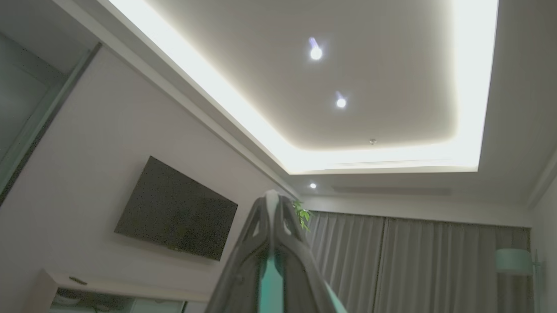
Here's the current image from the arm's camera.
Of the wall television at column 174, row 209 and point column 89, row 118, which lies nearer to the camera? point column 89, row 118
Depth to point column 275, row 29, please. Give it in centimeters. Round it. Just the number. 193
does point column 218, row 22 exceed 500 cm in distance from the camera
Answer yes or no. no
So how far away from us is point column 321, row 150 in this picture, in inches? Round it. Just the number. 130
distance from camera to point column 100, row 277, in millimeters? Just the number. 1793
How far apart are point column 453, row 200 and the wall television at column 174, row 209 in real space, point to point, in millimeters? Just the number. 3283
